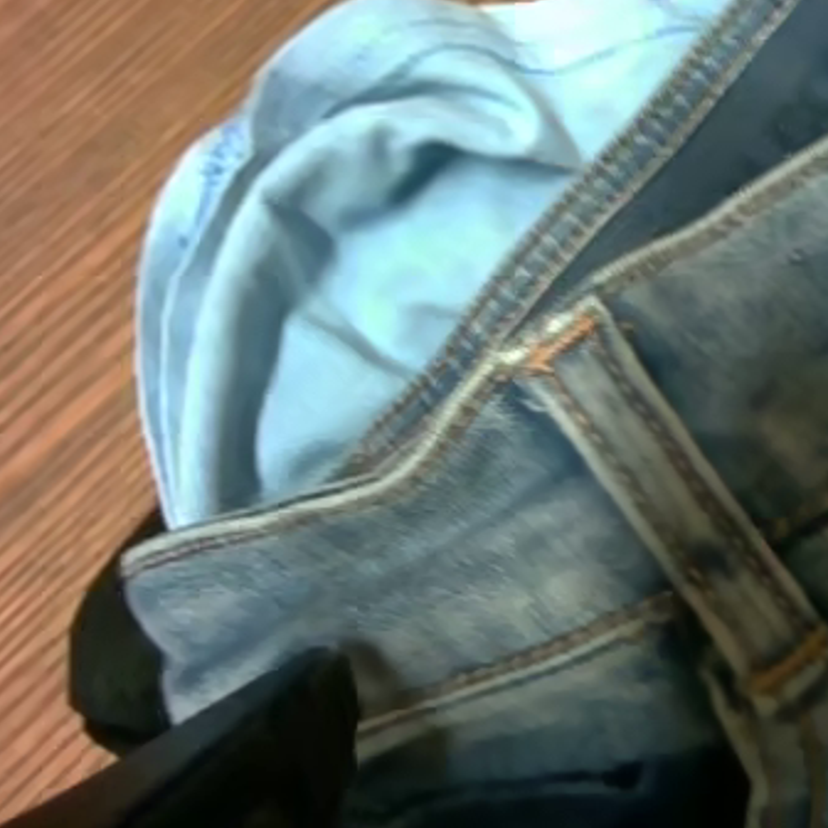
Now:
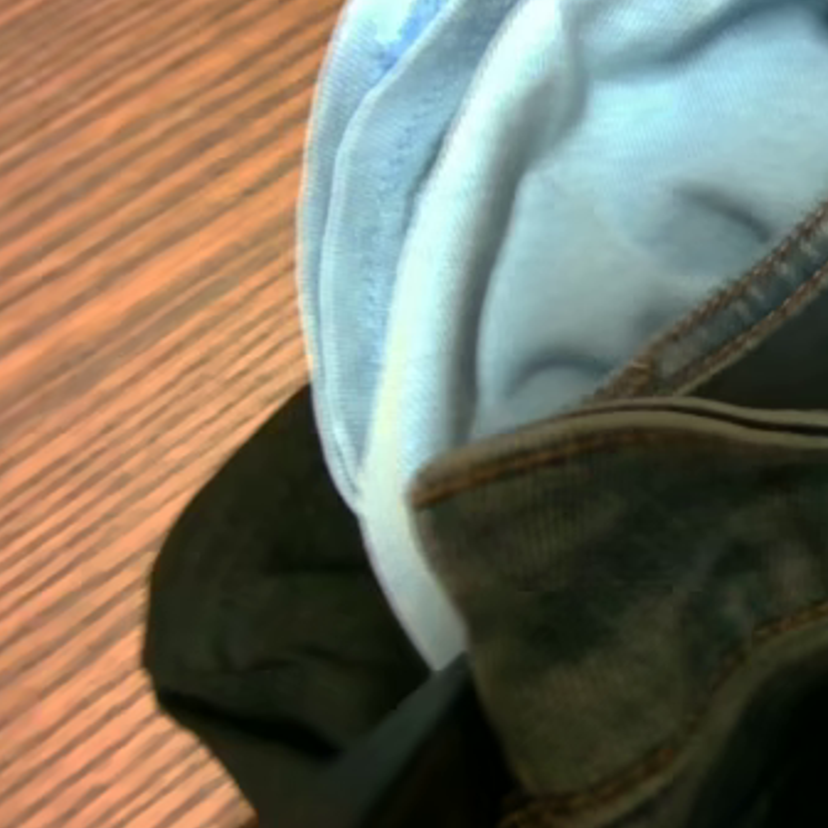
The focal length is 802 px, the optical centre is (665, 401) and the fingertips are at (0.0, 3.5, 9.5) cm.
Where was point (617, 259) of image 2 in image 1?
[365, 365]
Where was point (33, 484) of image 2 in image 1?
out of view
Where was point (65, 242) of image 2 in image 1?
[6, 403]
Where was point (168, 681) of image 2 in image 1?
[93, 713]
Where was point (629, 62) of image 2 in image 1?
[351, 219]
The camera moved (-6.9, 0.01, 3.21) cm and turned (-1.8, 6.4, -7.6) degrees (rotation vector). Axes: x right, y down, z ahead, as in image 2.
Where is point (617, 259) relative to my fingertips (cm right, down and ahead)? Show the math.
Match in image 1: (365, 365)
Lens distortion: small
Without the rotation = (365, 365) rotated by (1.8, -6.4, 7.6) degrees = (267, 290)
Disparity in x = 267 - 617 = -350 px
Pixels from centre = 267 - 665 = -398 px
Depth = (focal length * move right - pixels from centre * move ahead) / disparity = (802 * (-6.9) - (-398) * 3.21) / (-350) = (-5533.8 - (-1277.58)) / (-350) = -4256.22 / (-350) = 12.2 cm
Right of the camera = (x - centre x) * depth / focal length = (617 - 665) * 12.2 / 802 = -0.7 cm
Down from the camera = (y - centre y) * depth / focal length = (259 - 401) * 12.2 / 802 = -2.2 cm
Offset = (right, down, depth) - fingertips = (-0.7, -2.2, 12.2) - (0.0, 3.5, 9.5) = (-0.7, -5.7, 2.7) cm
If I closed now, would that point be between the fingertips? no
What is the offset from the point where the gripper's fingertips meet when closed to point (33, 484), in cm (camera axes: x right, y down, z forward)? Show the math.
Match in image 1: out of view, so can't triangulate
Depth ≈ 12.7 cm
Right of the camera = (x - centre x) * depth / focal length = (33 - 665) * 12.7 / 802 = -10.0 cm
Down from the camera = (y - centre y) * depth / focal length = (484 - 401) * 12.7 / 802 = 1.3 cm
Offset = (right, down, depth) - fingertips = (-10.0, 1.3, 12.7) - (0.0, 3.5, 9.5) = (-10.0, -2.2, 3.2) cm
If I closed now, would that point be between the fingertips? no
